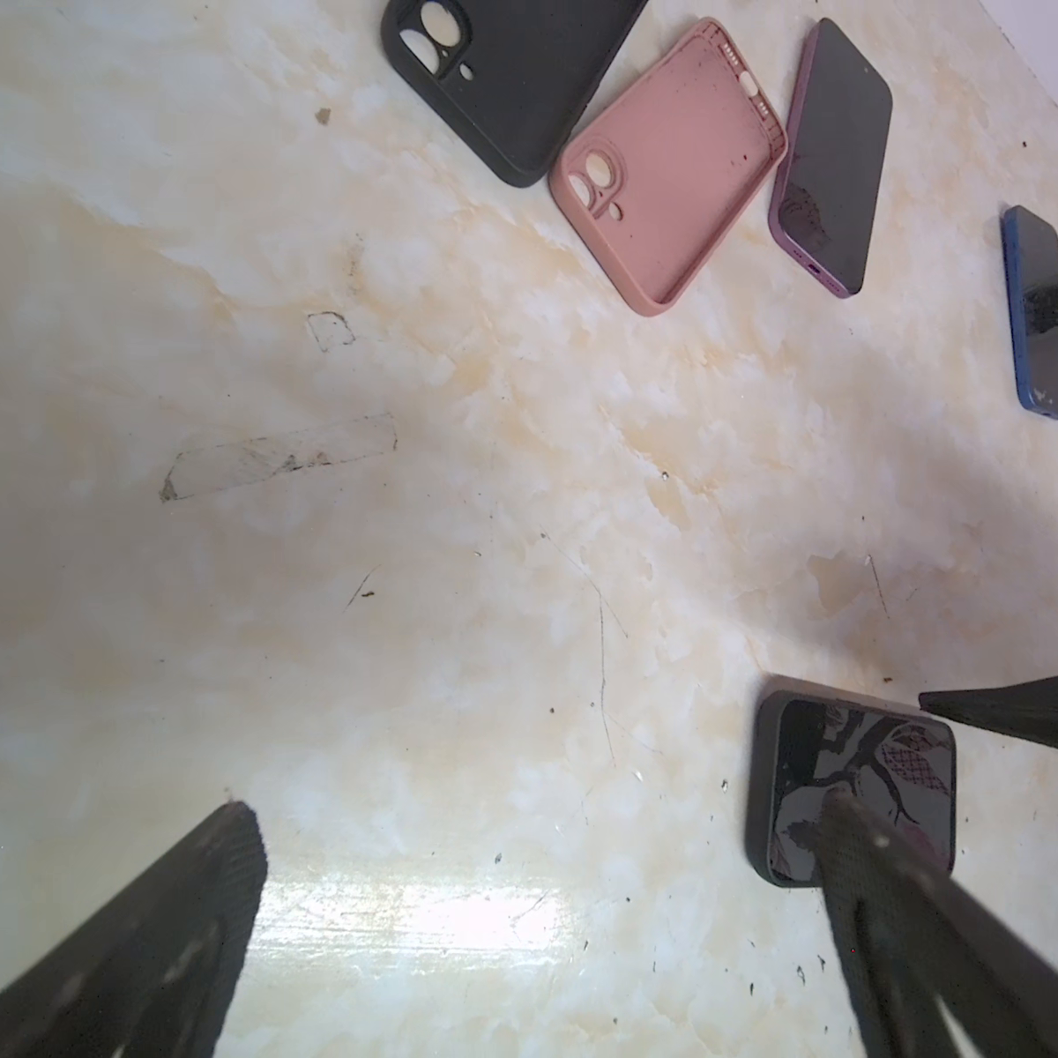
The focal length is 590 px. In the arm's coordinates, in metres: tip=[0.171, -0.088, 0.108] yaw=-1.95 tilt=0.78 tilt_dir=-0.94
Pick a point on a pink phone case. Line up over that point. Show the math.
Pink phone case: pixel (687, 137)
Spot straight below the gripper: (374, 736)
Gap right in the image ≈ 0.137 m
Gap up in the image ≈ 0.245 m
Image right, in the arm's axes = (cos(yaw), sin(yaw)) = (cos(-1.95), sin(-1.95)) = (-0.370, -0.929)
Image up, in the arm's axes = (-sin(yaw), cos(yaw)) = (0.929, -0.370)
Move = gap right * image right + gap up * image up = 0.137 * (-0.370, -0.929) + 0.245 * (0.929, -0.370) = (0.177, -0.218) m
Goal = tip + move = (0.171, -0.088) + (0.177, -0.218) = (0.348, -0.306) m
Length of the move = sqrt(0.177^2 + (-0.218)^2) = 0.281 m
Lined up before the move (within 0.02 m)? 0.281 >= 0.02, so no
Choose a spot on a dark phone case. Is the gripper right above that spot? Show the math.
Dark phone case: pixel (540, 49)
Spot straight below the gripper: (374, 736)
Gap right in the image ≈ 0.054 m
Gap up in the image ≈ 0.248 m
Image right, in the arm's axes = (cos(yaw), sin(yaw)) = (cos(-1.95), sin(-1.95)) = (-0.370, -0.929)
Image up, in the arm's axes = (-sin(yaw), cos(yaw)) = (0.929, -0.370)
Move = gap right * image right + gap up * image up = 0.054 * (-0.370, -0.929) + 0.248 * (0.929, -0.370) = (0.210, -0.142) m
Goal = tip + move = (0.171, -0.088) + (0.210, -0.142) = (0.381, -0.230) m
Length of the move = sqrt(0.210^2 + (-0.142)^2) = 0.254 m
Lined up (within 0.02 m)? 0.254 >= 0.02, so no
